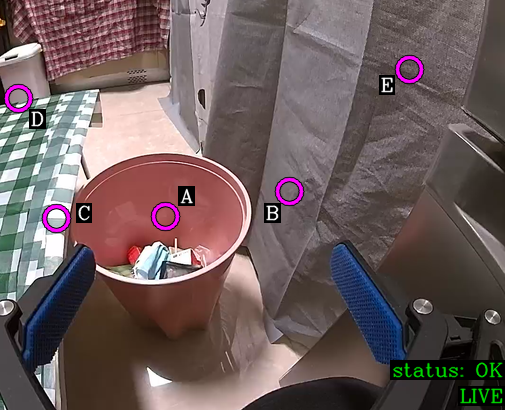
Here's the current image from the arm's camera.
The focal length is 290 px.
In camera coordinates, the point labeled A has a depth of 20 in.
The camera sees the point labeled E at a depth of 8 in.
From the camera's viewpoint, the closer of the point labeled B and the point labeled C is the point labeled C.
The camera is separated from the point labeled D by 35 in.
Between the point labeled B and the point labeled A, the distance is 10 in.
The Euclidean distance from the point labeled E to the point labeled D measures 53 in.
